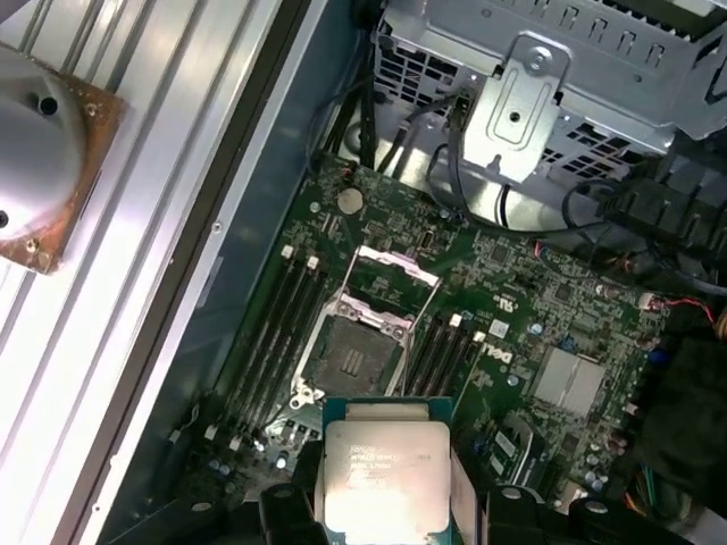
- distance from the small square cpu at (x=384, y=474) to the empty black motherboard socket at (x=356, y=358): 0.20 m
- depth of the empty black motherboard socket at (x=356, y=358): 0.35 m
- pixel (x=345, y=178) depth estimate: 0.35 m
- farther item, pixel (x=181, y=446) vs the small square cpu at (x=384, y=474): pixel (x=181, y=446)
